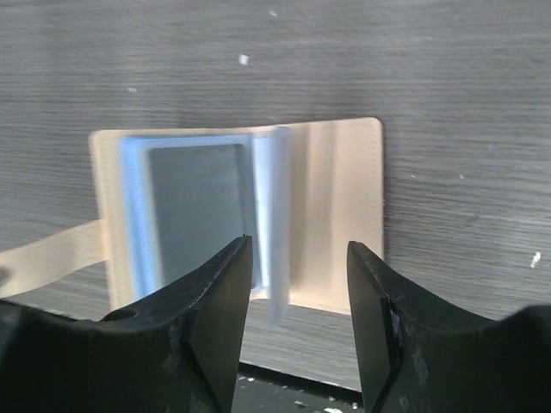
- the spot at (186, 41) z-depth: 22 centimetres
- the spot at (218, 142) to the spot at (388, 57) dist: 10 centimetres
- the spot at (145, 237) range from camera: 19 centimetres
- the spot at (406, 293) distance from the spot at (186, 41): 20 centimetres
